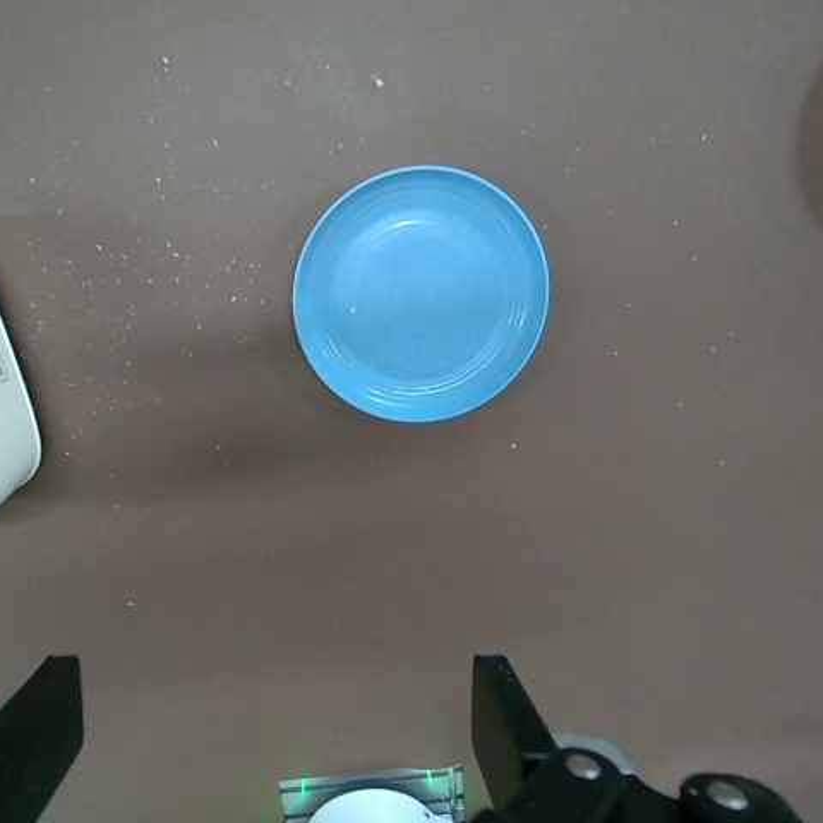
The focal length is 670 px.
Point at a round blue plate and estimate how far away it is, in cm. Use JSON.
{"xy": [420, 290], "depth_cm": 52.7}
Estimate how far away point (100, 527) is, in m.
0.595
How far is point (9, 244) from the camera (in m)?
0.513
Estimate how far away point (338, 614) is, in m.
0.631
